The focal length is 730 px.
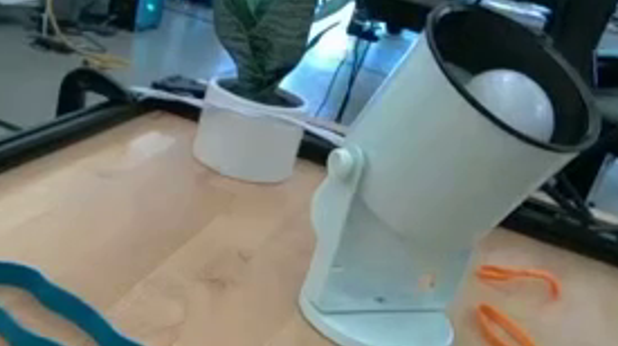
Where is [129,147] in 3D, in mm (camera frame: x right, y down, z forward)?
(-167, -24, 665)

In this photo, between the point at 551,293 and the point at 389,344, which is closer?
the point at 389,344

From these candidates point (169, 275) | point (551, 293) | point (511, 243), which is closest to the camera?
point (169, 275)

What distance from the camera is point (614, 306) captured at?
0.63 meters

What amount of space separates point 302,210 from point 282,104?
115 mm

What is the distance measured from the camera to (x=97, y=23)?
4.83 meters

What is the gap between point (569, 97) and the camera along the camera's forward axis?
0.44 m

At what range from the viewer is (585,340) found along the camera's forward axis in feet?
1.83

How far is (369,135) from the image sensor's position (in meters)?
0.42

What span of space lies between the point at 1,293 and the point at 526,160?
292 millimetres

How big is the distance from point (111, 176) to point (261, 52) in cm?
17.0

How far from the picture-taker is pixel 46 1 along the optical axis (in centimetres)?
465.1

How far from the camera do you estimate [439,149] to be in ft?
1.28

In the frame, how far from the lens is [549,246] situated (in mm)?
730

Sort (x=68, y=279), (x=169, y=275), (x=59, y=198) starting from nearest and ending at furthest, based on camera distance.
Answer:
(x=68, y=279)
(x=169, y=275)
(x=59, y=198)

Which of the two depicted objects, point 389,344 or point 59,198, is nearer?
point 389,344

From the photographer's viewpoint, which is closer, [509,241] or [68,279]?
[68,279]

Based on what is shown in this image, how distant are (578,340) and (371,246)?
0.21 meters

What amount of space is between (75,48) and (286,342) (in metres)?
4.24

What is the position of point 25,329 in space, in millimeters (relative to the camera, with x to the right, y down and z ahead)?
(-152, 84, 370)

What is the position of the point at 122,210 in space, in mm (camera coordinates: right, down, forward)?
(-142, 28, 539)

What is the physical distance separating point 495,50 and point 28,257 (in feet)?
1.02

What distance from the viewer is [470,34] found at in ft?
1.48
